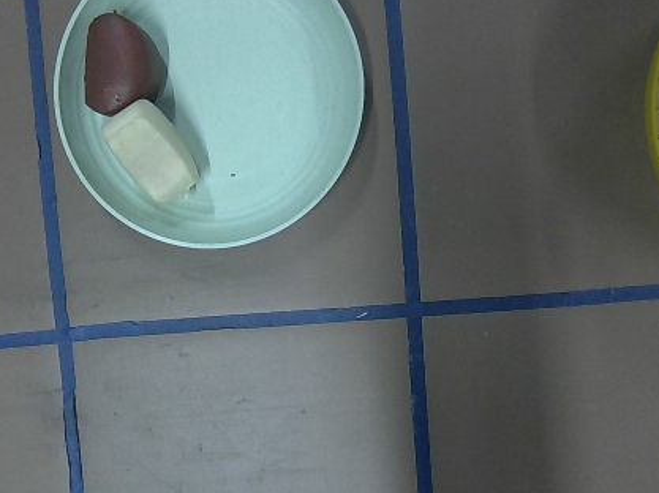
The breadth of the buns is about 4.0 centimeters.
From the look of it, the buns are 45.2 centimeters from the camera.
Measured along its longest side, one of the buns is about 6.4 centimeters.
